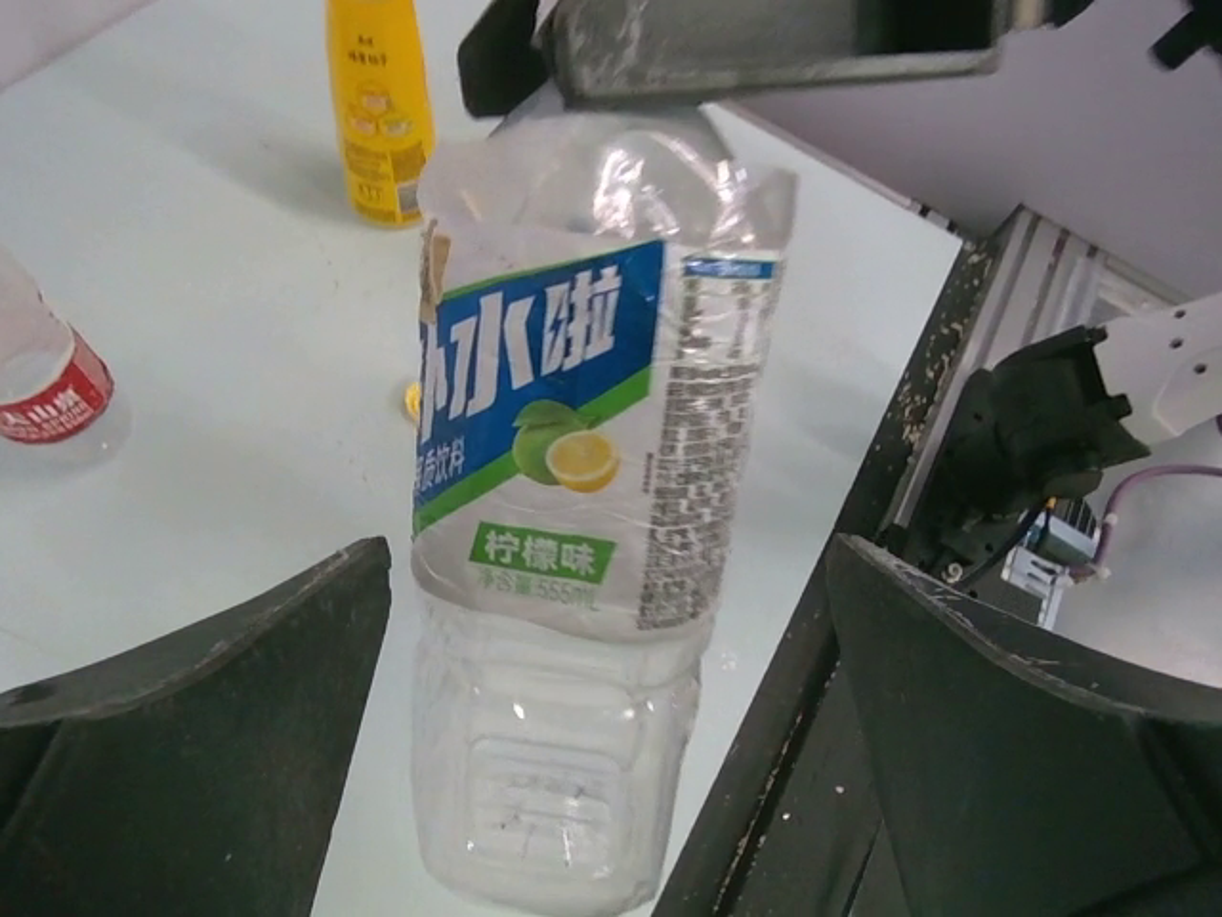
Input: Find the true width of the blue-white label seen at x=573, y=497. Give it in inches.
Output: From the image, the width of the blue-white label seen at x=573, y=497 is estimated at 2.4 in.
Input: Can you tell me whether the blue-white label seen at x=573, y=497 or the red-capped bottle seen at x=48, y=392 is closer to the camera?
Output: From the camera's viewpoint, the closer of the blue-white label seen at x=573, y=497 and the red-capped bottle seen at x=48, y=392 is the blue-white label.
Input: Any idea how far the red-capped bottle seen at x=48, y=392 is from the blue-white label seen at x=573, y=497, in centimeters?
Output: From the red-capped bottle seen at x=48, y=392 to the blue-white label seen at x=573, y=497 it is 39.1 cm.
